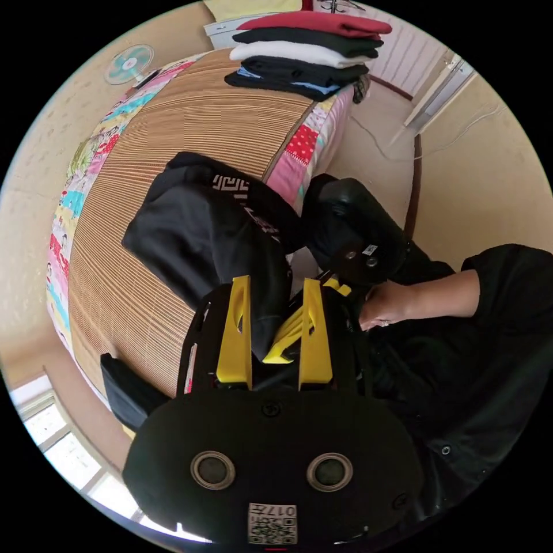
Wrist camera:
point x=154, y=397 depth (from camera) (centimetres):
38.4
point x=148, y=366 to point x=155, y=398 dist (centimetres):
12.4
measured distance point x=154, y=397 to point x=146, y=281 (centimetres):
41.2
